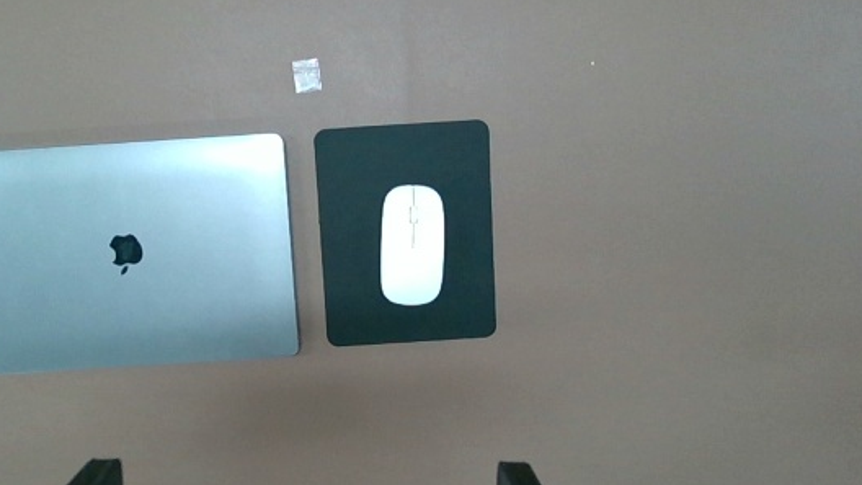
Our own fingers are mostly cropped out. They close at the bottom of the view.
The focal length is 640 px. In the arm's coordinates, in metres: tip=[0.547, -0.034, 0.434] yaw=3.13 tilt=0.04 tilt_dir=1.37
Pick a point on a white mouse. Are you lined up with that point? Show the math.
White mouse: at (413, 206)
Spot straight below the gripper: (344, 242)
Offset right in the picture ≈ 0.067 m
Offset up in the picture ≈ 0.033 m
Picture right, in the arm's axes = (cos(yaw), sin(yaw)) = (cos(3.13), sin(3.13)) = (-1.000, 0.012)
Picture up, in the arm's axes = (-sin(yaw), cos(yaw)) = (-0.012, -1.000)
Move = offset right * picture right + offset up * picture up = 0.067 * (-1.000, 0.012) + 0.033 * (-0.012, -1.000) = (-0.067, -0.032) m
Goal = tip + move = (0.547, -0.034) + (-0.067, -0.032) = (0.480, -0.066) m
Length of the move = sqrt((-0.067)^2 + (-0.032)^2) = 0.074 m
Lined up (within 0.02 m)? 0.074 >= 0.02, so no
